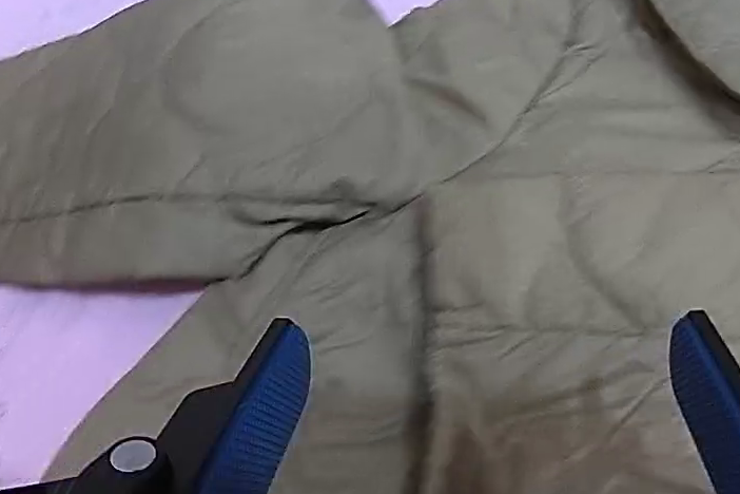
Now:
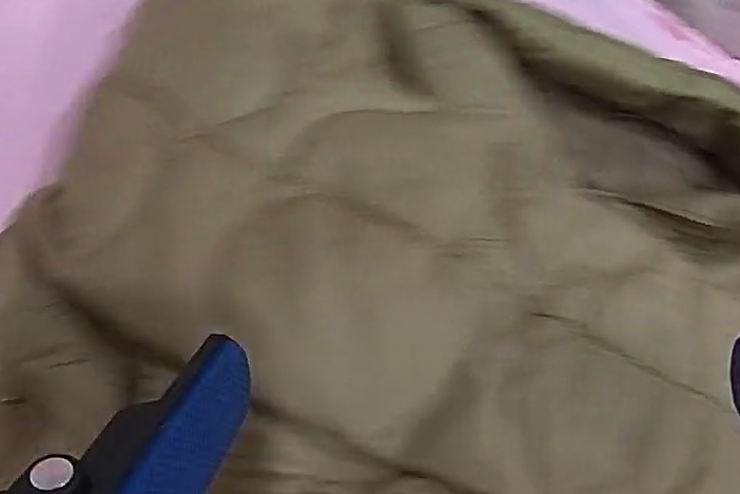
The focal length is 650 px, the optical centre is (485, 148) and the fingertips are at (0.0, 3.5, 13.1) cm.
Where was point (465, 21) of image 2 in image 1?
out of view
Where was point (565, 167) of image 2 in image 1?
out of view
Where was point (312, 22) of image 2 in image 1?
[559, 1]
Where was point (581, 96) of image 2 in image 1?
out of view
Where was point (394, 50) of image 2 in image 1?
[646, 9]
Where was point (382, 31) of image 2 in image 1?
out of view
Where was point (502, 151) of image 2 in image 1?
out of view
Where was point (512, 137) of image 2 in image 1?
out of view
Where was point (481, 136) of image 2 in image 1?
out of view
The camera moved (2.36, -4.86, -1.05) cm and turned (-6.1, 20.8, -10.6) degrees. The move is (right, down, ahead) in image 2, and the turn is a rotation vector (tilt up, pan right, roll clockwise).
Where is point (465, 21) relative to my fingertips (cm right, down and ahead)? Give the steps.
In image 1: out of view, so can't triangulate
Depth by eye: about 34.0 cm
Right of the camera = (x - centre x) * depth / focal length = (465 - 485) * 34.0 / 650 = -1.0 cm
Down from the camera = (y - centre y) * depth / focal length = (21 - 148) * 34.0 / 650 = -6.6 cm
Offset = (right, down, depth) - fingertips = (-1.0, -6.6, 34.0) - (0.0, 3.5, 13.1) = (-1.0, -10.1, 20.9) cm
Between the fingers? no
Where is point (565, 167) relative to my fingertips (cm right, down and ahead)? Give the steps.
In image 1: out of view, so can't triangulate
Depth by eye: about 35.6 cm
Right of the camera = (x - centre x) * depth / focal length = (565 - 485) * 35.6 / 650 = 4.4 cm
Down from the camera = (y - centre y) * depth / focal length = (167 - 148) * 35.6 / 650 = 1.0 cm
Offset = (right, down, depth) - fingertips = (4.4, 1.0, 35.6) - (0.0, 3.5, 13.1) = (4.4, -2.5, 22.5) cm
Between the fingers? no
